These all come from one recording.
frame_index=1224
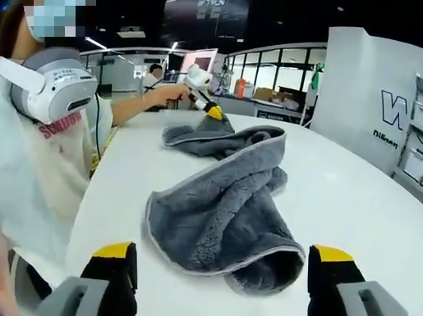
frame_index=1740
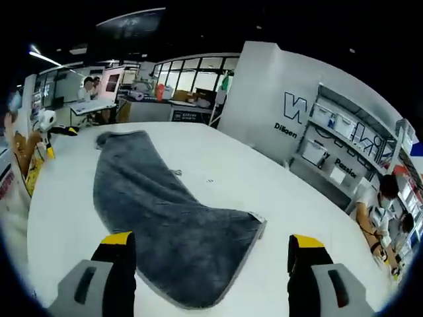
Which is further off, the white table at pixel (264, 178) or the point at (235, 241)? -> The white table at pixel (264, 178)
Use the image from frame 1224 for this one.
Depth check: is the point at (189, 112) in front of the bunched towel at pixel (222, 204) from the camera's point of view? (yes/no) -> No
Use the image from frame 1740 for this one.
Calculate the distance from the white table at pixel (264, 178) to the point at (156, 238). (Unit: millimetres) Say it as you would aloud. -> Five hundred fifteen millimetres
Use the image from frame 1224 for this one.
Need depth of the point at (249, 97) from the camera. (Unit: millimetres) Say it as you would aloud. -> Two thousand seven hundred seventy-two millimetres
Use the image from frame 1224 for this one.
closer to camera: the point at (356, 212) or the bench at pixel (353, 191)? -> The point at (356, 212)
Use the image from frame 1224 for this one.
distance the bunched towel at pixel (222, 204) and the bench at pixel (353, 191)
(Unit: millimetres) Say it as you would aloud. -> Four hundred fourteen millimetres
